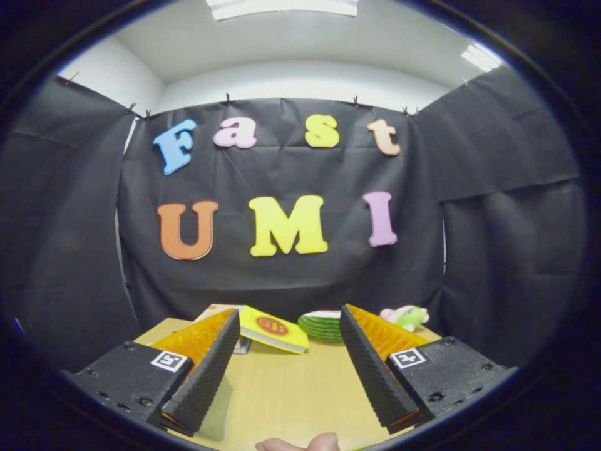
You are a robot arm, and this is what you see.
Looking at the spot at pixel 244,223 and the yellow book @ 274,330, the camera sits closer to the yellow book @ 274,330.
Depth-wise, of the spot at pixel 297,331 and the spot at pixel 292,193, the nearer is the spot at pixel 297,331.
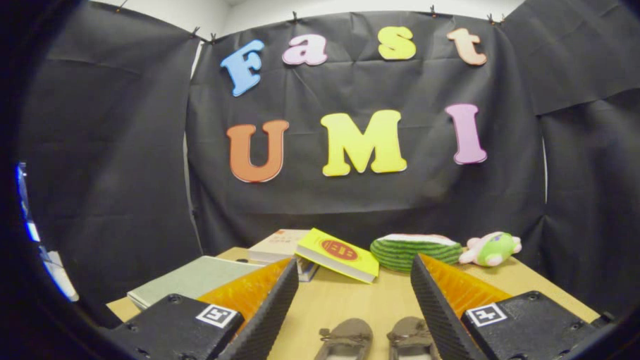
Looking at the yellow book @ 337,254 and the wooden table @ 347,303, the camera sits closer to the wooden table.
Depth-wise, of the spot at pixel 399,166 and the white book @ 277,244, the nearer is the white book @ 277,244.
